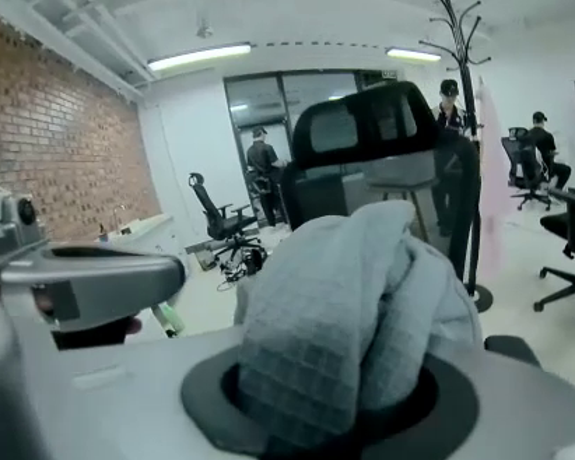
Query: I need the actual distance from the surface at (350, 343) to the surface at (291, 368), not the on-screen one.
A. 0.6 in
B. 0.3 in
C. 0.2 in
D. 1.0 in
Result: D. 1.0 in
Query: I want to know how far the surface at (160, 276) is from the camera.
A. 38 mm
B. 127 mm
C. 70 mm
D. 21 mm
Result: B. 127 mm
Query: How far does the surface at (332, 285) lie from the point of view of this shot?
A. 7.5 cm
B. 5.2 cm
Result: A. 7.5 cm
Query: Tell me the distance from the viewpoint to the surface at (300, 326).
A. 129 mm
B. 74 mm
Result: B. 74 mm
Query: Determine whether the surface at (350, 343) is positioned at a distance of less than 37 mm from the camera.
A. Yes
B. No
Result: B. No
